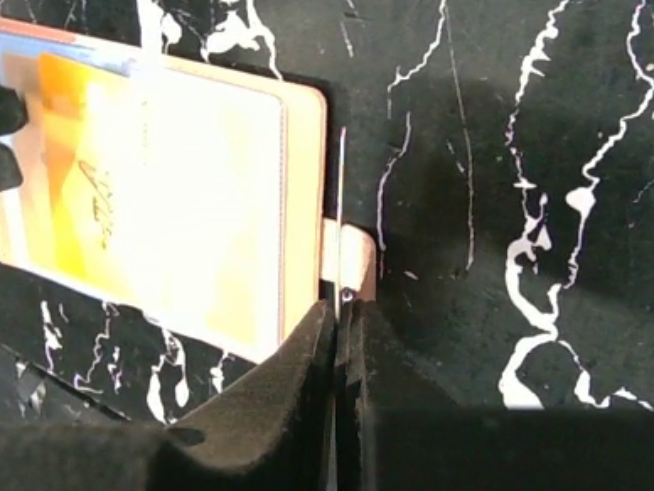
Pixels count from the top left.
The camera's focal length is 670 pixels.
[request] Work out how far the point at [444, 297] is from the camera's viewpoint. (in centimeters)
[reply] 19.9 cm
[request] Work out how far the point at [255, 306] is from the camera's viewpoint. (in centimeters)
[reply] 23.0 cm
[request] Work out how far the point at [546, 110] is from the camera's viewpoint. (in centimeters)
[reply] 16.1 cm
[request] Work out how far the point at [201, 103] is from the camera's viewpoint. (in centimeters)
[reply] 20.5 cm
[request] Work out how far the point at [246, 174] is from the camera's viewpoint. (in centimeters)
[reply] 20.7 cm
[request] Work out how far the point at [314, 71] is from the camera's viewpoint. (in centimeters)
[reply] 19.1 cm
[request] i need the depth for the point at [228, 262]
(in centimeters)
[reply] 22.6 cm
